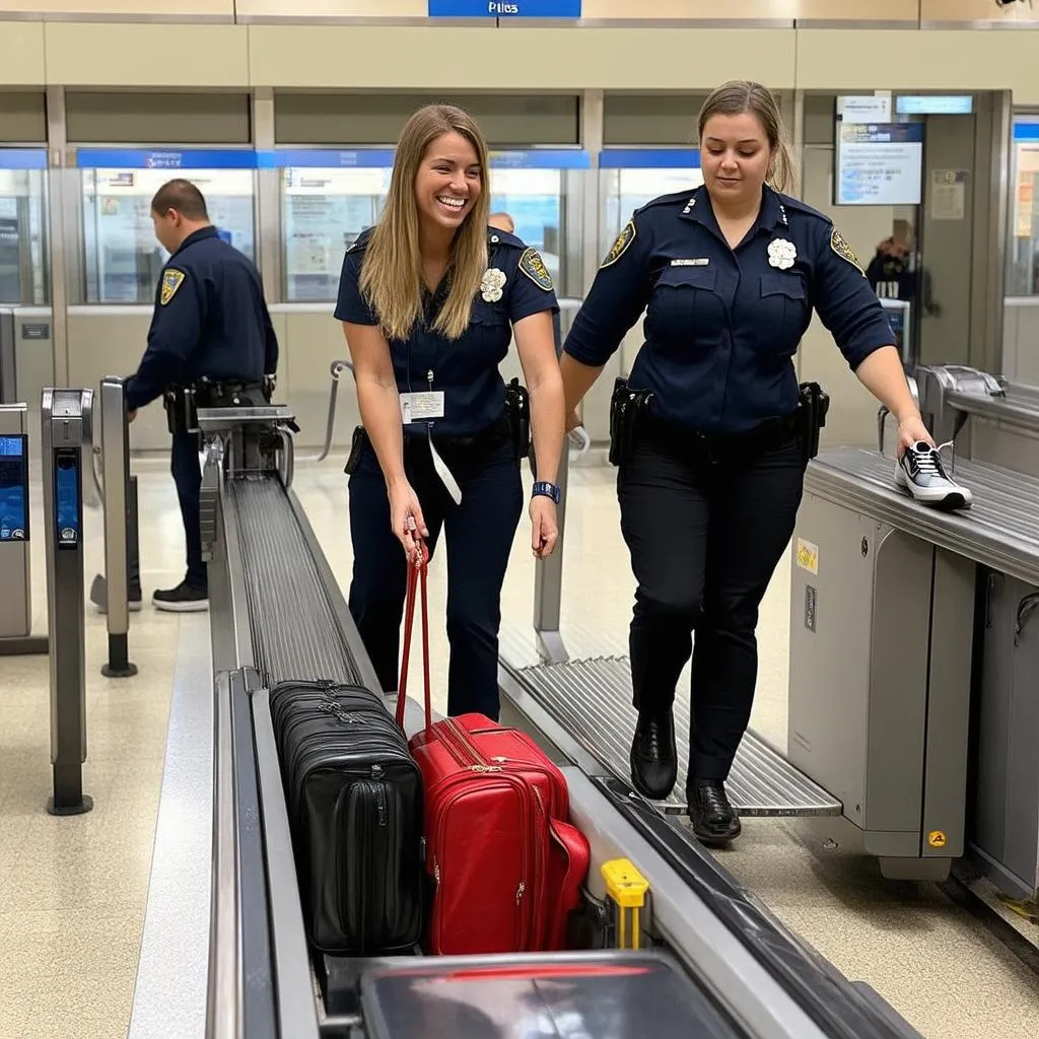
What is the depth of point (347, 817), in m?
2.238
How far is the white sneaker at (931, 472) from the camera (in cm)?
327.5
